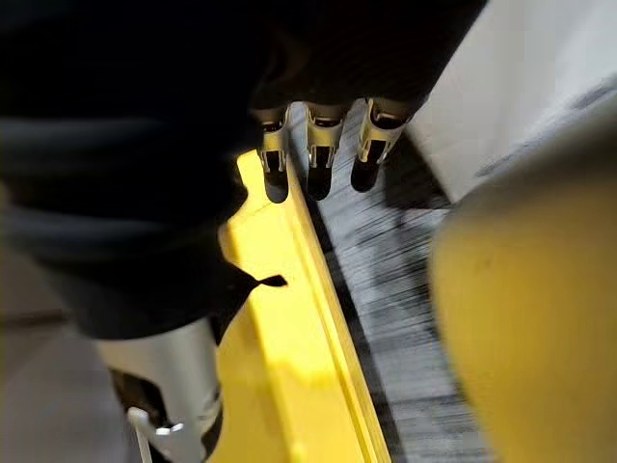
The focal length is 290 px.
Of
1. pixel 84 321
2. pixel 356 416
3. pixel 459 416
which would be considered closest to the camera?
pixel 84 321

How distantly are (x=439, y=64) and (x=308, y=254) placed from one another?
1.276 feet

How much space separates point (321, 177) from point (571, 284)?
0.110 meters

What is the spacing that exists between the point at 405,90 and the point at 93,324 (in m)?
0.088

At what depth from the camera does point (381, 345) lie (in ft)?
1.912

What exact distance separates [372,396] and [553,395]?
575 millimetres

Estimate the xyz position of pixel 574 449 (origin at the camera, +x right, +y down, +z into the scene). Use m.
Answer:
(0.079, 0.060, 0.081)

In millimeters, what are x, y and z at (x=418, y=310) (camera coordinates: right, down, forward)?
(223, 125, 545)

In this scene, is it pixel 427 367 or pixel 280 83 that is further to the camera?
pixel 427 367

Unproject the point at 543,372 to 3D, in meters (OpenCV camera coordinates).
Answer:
(0.076, 0.040, 0.089)

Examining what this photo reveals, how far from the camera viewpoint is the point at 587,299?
81 mm

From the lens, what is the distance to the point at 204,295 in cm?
7.0

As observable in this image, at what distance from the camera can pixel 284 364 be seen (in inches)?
17.92

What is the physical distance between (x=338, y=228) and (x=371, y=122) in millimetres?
539

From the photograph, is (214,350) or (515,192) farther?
(515,192)

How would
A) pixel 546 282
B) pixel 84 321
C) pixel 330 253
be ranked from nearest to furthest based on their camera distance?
pixel 84 321
pixel 546 282
pixel 330 253

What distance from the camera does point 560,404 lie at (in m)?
0.084

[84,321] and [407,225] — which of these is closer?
[84,321]

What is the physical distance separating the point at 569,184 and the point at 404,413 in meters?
0.592

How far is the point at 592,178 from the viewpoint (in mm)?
83

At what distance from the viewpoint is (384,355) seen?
58.0 cm

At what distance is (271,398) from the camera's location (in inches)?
18.34

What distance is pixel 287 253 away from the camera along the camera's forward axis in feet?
1.510
